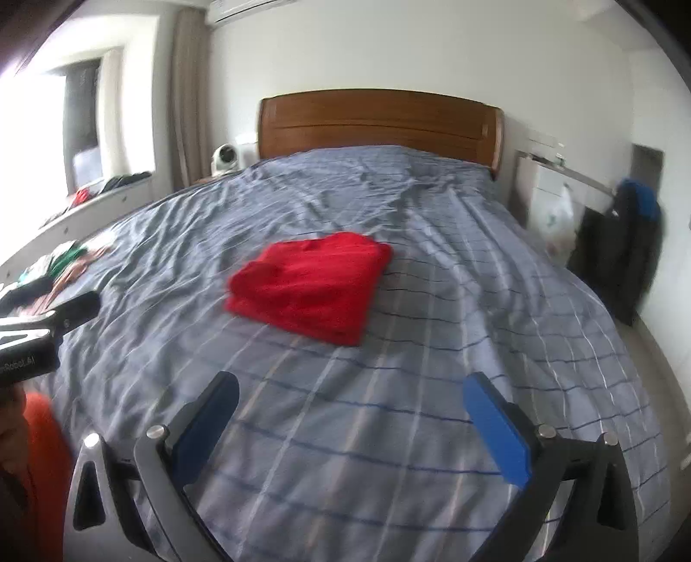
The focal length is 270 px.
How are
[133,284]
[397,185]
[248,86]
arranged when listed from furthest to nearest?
[248,86]
[397,185]
[133,284]

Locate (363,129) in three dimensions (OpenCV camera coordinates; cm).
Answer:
(9.5, -109.9, 149.8)

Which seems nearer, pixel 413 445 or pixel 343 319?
pixel 413 445

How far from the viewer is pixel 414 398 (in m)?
0.229

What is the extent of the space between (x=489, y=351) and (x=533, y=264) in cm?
31.6

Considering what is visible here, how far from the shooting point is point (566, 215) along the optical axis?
1.116 meters

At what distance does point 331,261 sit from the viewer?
370 mm

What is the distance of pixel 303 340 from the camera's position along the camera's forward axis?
0.284 meters

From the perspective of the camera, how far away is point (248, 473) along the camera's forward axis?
16.1 cm

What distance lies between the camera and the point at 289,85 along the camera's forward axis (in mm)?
1504

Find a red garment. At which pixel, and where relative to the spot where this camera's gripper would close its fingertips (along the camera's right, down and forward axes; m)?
(309, 285), offset (-0.047, -0.049, 0.177)

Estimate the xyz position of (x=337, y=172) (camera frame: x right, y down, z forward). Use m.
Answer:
(-0.063, -0.635, 1.261)

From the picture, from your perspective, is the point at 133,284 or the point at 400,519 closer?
the point at 400,519

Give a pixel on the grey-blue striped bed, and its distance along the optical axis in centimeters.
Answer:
[475,303], 34.6 centimeters

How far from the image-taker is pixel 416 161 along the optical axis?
4.221ft

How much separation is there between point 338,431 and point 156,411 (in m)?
0.176

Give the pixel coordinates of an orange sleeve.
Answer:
(43, 454)

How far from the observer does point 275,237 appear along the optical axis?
20.74 inches

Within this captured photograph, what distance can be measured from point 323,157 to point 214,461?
1529 mm

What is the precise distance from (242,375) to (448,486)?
209 mm
